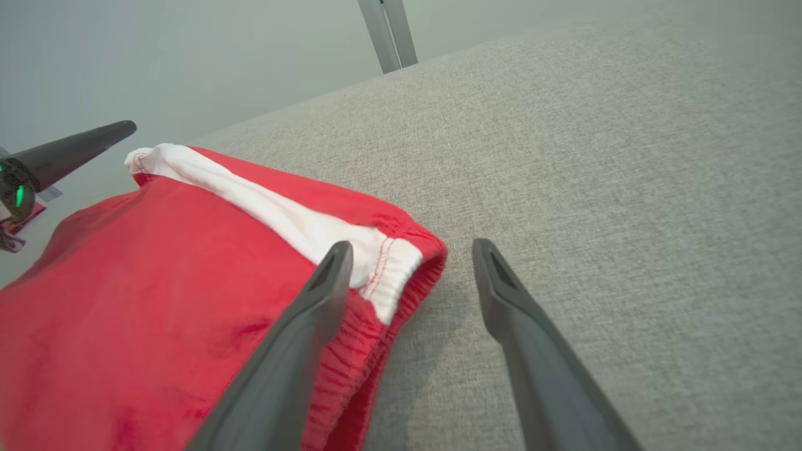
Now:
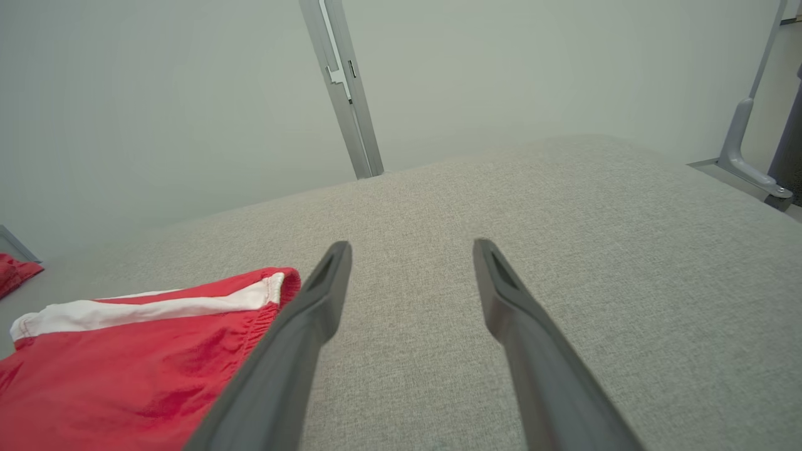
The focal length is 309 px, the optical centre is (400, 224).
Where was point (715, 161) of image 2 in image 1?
out of view
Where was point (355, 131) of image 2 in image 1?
[382, 17]
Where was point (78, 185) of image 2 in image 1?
[83, 115]
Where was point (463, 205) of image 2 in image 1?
[560, 84]
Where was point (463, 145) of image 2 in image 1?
[524, 27]
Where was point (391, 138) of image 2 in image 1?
[429, 24]
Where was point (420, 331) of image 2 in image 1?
hidden
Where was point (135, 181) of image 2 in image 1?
[138, 104]
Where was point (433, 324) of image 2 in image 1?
[540, 285]
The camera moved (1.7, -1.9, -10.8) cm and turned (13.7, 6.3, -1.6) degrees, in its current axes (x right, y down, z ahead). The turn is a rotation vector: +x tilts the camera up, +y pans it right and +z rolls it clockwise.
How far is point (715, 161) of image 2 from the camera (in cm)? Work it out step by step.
Match in image 1: out of view, so can't triangulate
Depth: about 84.9 cm
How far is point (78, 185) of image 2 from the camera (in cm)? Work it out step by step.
Match in image 1: (83, 115)
Lens distortion: too large to triangulate
Depth: about 72.6 cm
